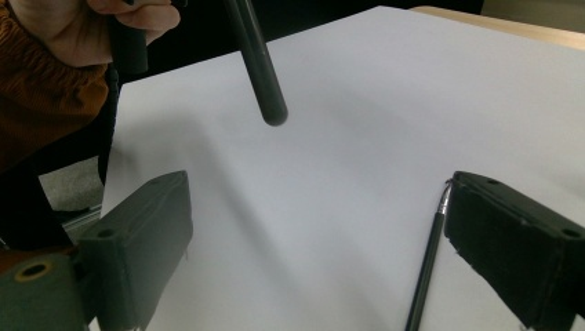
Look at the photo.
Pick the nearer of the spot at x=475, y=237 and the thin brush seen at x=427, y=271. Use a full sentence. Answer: Of the spot at x=475, y=237 and the thin brush seen at x=427, y=271, the one in front from the camera's view is the spot at x=475, y=237.
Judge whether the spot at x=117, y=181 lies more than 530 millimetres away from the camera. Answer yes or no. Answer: no
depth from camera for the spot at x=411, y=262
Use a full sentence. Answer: Relative to the camera, the spot at x=411, y=262 sits at a depth of 171 millimetres.
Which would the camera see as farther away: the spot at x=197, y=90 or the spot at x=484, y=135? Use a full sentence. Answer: When the spot at x=197, y=90 and the spot at x=484, y=135 are compared by camera distance, the farther is the spot at x=197, y=90.
